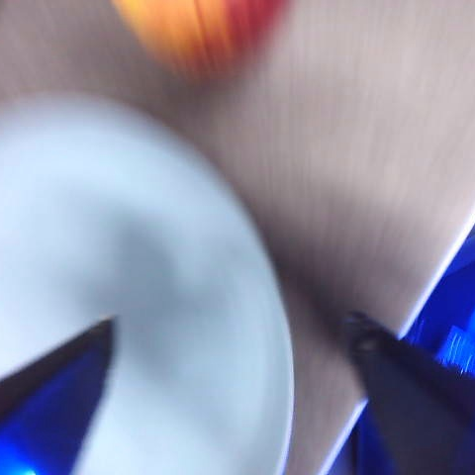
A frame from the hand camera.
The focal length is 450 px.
Sideways and up-down adjustment to point the claw at the apple located at (197, 30) (cm)?
Left by 1.3 cm / up by 8.5 cm

the plate located at (58, 257) less than 20 cm from the end effector fingertips
(Y/N)
Y

How far should I advance the hand so its fingertips are level with the apple located at (197, 30) (cm)?
6.1 cm

